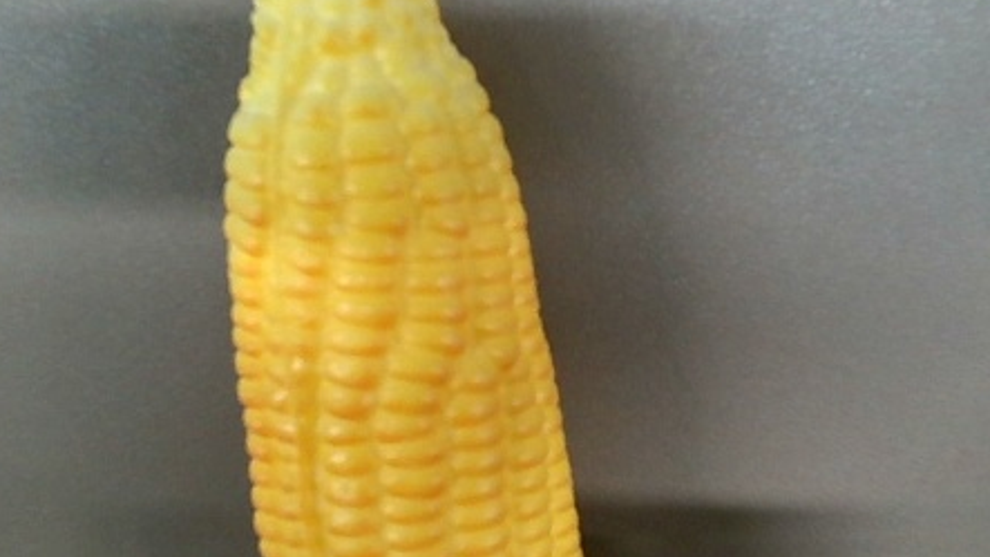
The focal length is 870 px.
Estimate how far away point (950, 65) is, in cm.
13.5
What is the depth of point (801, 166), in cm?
14.0
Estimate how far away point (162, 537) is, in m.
0.160
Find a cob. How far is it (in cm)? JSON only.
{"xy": [389, 406], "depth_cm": 10.7}
